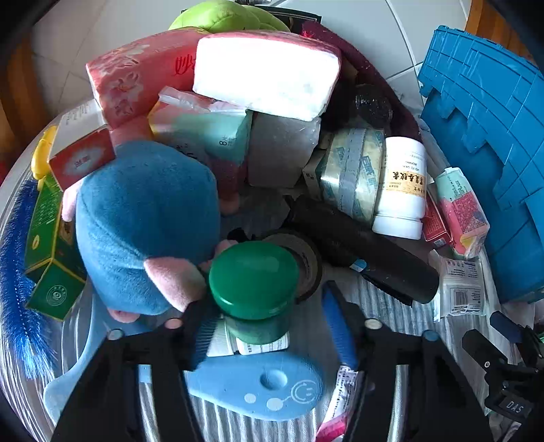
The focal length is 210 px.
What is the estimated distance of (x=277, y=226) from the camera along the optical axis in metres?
0.18

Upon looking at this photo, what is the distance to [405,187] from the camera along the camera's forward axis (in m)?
0.13

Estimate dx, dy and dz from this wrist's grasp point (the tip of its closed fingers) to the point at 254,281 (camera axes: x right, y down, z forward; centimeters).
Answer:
(-0.7, -1.4, -4.5)

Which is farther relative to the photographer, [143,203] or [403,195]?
[403,195]

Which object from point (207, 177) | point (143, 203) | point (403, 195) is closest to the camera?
point (143, 203)

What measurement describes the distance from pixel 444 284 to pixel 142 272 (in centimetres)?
23.6

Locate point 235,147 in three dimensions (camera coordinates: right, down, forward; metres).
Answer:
(-0.024, -0.053, 0.125)

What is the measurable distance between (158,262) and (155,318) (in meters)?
0.07

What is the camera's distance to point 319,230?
0.15 m

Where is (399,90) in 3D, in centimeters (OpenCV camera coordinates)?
(47.3, -52.1, 53.9)

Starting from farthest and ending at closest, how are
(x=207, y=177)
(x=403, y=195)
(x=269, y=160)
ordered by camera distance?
(x=269, y=160) > (x=403, y=195) > (x=207, y=177)

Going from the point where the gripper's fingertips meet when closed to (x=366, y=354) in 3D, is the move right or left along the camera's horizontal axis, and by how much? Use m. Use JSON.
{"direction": "right", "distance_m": 0.035}

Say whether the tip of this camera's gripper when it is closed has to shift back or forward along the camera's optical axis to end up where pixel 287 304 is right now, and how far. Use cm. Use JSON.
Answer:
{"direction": "back", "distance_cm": 4.5}

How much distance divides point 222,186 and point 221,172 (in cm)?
1.7

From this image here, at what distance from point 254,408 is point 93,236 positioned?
0.443 feet

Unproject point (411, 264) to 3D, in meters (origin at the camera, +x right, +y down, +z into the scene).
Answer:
(0.113, 0.028, 0.141)

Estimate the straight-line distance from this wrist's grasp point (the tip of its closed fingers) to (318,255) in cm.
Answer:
4.1

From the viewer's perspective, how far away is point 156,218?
8.5 centimetres

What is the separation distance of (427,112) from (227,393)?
25.04 inches

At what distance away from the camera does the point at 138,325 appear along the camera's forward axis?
114 mm

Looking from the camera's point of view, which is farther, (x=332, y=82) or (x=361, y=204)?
(x=361, y=204)

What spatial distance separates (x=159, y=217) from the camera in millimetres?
86

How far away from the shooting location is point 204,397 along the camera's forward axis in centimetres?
9.9

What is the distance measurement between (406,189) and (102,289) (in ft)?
0.68

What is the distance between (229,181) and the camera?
0.515 ft

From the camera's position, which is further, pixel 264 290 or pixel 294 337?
pixel 294 337

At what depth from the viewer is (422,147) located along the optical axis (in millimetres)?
125
